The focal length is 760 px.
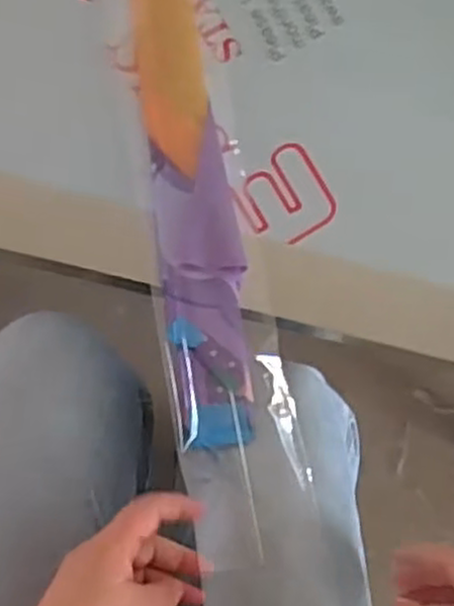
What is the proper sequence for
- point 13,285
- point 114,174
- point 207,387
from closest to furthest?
point 207,387 < point 114,174 < point 13,285

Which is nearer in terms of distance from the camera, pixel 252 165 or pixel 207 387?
pixel 207 387

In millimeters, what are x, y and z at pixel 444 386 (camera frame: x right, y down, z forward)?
(287, 114, 1010)

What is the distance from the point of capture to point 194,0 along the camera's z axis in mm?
640

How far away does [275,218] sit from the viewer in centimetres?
61.3

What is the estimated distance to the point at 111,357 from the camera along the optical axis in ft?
1.84

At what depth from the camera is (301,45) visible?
25.65 inches

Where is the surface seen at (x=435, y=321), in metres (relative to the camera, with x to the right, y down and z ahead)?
(0.168, 0.017, 0.628)

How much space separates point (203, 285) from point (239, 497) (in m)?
0.15

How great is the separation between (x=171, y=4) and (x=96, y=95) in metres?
0.09

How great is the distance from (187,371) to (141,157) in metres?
0.17

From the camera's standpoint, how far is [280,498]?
495 mm

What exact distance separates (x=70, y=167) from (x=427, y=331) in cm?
30.6

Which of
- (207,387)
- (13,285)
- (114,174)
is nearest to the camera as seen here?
(207,387)

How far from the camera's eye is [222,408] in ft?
1.70

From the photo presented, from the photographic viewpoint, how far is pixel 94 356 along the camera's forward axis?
545mm

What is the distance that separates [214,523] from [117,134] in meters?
0.30

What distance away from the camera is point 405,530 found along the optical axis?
3.213 ft

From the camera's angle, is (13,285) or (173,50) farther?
(13,285)

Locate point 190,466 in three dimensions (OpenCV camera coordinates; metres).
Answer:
(-0.024, 0.109, 0.496)

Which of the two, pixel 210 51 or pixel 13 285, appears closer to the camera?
pixel 210 51

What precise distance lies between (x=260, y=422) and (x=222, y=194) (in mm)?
166

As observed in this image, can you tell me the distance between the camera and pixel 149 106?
594 mm
